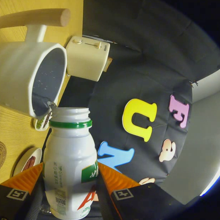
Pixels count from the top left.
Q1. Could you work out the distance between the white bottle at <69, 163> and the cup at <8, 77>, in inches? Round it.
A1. roughly 3 in

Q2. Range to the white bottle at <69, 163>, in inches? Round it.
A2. It's about 3 in away.

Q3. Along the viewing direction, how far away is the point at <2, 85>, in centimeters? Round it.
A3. I'd estimate 5 cm.

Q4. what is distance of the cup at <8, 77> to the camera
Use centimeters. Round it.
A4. Somewhere near 5 cm.

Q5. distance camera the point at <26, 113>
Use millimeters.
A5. The camera is 61 mm from the point at <26, 113>.

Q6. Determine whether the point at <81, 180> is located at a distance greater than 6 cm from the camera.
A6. yes

